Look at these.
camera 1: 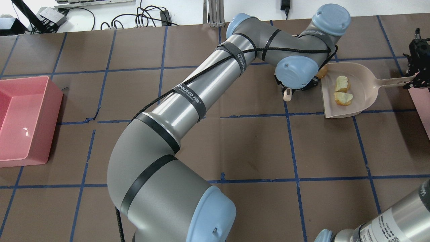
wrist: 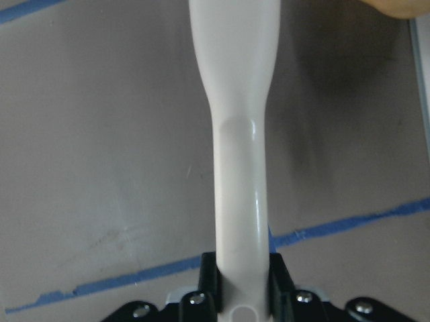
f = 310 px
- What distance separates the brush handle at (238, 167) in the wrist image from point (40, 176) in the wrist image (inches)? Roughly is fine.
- 9 in.
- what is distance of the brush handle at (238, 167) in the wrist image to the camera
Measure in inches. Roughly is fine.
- 5 in.
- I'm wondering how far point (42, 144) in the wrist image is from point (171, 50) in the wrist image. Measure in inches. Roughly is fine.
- 6 in.
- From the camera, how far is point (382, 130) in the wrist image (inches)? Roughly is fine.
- 10 in.
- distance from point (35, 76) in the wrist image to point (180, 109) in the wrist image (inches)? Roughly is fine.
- 5 in.
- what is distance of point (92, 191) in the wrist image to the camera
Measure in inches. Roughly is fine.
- 11 in.
